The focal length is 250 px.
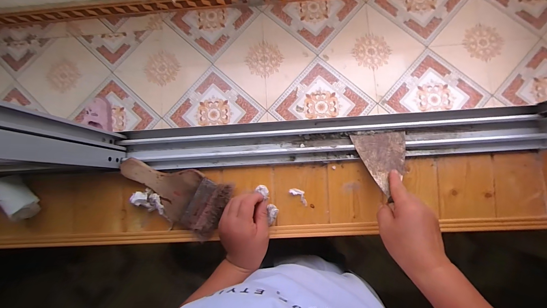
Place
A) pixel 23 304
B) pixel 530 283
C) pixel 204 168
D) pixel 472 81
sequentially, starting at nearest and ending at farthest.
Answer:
pixel 204 168, pixel 530 283, pixel 23 304, pixel 472 81

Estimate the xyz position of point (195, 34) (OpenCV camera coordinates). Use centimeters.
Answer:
(-44.4, -68.2, 143.3)

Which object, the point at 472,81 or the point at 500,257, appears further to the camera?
the point at 472,81

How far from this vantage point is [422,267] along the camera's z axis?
0.953ft

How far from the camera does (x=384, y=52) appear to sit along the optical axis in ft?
4.46

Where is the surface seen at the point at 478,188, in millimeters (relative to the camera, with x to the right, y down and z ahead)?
(341, 58, 417)

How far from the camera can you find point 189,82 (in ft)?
4.66

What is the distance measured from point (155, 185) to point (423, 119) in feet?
1.58

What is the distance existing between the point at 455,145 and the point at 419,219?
19.7cm

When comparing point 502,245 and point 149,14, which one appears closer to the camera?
point 502,245

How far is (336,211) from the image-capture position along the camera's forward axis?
432mm

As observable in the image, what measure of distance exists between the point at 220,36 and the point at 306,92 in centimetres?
59.2

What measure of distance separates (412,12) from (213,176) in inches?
59.39

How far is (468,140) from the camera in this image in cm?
42.6

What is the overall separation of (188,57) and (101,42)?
20.96 inches

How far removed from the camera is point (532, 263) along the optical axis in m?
1.00

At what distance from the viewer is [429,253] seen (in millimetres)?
295

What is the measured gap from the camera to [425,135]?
1.423ft

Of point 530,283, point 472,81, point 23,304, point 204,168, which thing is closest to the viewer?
point 204,168

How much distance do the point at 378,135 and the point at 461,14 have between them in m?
1.42

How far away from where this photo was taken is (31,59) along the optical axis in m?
1.55

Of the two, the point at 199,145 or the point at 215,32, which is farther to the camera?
the point at 215,32

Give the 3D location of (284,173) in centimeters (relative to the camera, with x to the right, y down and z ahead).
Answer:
(2.0, 3.4, 43.9)
